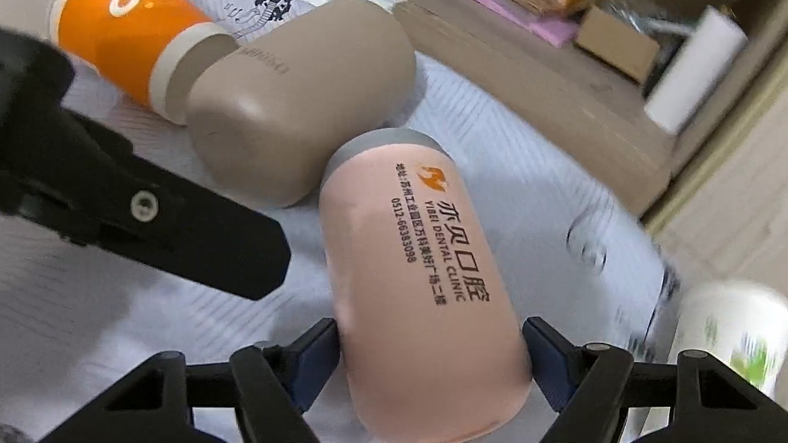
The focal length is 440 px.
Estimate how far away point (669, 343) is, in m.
0.220
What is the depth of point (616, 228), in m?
0.251
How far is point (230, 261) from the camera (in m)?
0.087
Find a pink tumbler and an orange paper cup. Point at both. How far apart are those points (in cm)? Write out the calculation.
Pink tumbler: at (431, 341), depth ≈ 11.2 cm
Orange paper cup: at (117, 16), depth ≈ 18.1 cm
Gap across the image ≈ 23.2 cm
Depth gap = 18.1 - 11.2 = 6.9 cm
Total distance = √(gap across the image² + depth gap²) = √(23.2² + 6.9²) = 24.2 cm
